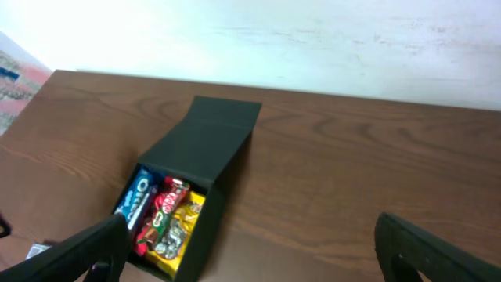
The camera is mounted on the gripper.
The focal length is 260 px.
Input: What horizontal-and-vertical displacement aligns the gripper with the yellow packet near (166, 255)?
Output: Left 0.152 meters / down 0.316 meters.
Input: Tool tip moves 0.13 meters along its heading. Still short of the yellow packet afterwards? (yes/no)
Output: Yes.
